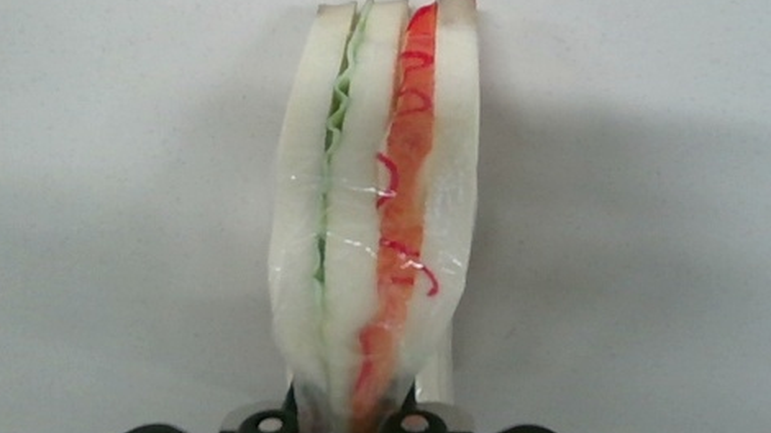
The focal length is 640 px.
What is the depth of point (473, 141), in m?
0.143
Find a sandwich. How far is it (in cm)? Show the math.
Location: (373, 214)
Opposite edges: (268, 264), (464, 280)
Size in the image = sqrt((464 - 268)**2 + (280 - 264)**2) = 197 px
True size ~ 4.1 cm
Distance = focal length * true size / size in the image = 640 * 4.1 / 197 = 13.3 cm
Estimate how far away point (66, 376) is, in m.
0.241
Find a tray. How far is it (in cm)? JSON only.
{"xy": [701, 97], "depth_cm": 20.9}
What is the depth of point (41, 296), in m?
0.232
